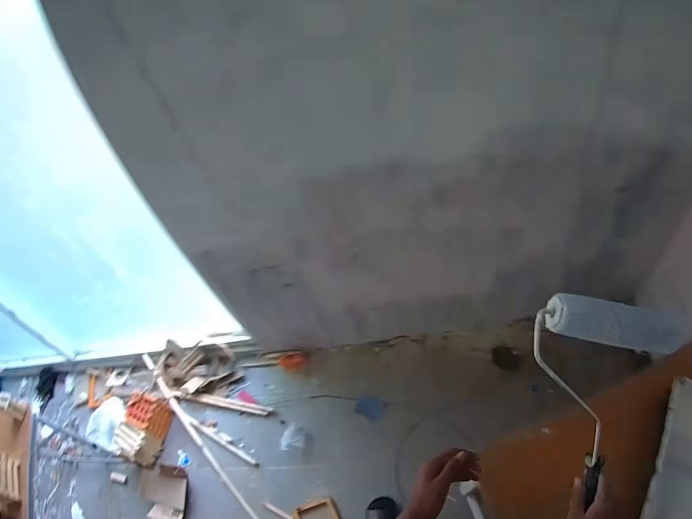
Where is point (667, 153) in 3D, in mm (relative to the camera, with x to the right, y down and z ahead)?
(884, -343, 862)

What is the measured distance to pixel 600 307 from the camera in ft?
1.447

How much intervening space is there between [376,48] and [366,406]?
4.172 feet

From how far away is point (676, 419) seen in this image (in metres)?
0.499

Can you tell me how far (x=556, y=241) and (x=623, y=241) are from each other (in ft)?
0.867

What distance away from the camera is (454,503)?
1242mm

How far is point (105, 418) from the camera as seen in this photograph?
1654 mm

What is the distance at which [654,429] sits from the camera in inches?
20.65

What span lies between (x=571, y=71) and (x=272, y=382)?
1.537 metres

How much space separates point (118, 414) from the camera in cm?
161.9

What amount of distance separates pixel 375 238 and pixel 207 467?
118.4 centimetres

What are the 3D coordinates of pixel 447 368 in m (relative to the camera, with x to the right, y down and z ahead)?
(0.404, 0.438, 1.563)

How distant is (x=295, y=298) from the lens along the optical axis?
1434 mm

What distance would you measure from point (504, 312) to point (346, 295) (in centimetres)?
65.2

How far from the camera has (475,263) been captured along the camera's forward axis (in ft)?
4.299

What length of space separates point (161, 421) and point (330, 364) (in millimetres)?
833

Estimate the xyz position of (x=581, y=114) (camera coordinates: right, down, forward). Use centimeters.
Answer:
(55.8, -38.3, 83.9)

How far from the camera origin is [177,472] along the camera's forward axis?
58.93 inches
